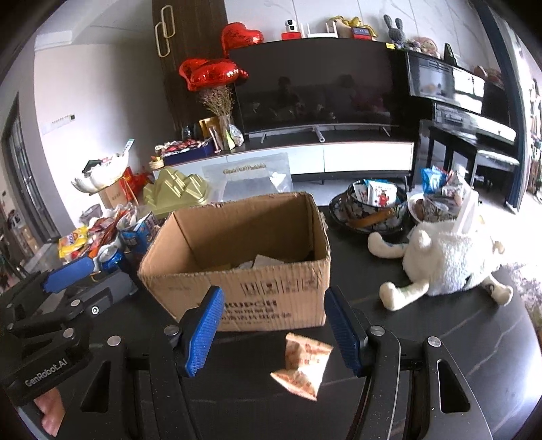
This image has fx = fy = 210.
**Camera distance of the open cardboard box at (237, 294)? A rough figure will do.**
226 mm.

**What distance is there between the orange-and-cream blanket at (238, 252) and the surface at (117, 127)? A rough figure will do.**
Not found.

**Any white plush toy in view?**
Yes.

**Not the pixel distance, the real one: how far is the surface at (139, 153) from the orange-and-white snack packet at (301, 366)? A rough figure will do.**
3165 mm.

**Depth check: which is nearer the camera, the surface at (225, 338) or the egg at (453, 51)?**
No egg in this image.

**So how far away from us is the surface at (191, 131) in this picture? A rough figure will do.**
1501 mm.

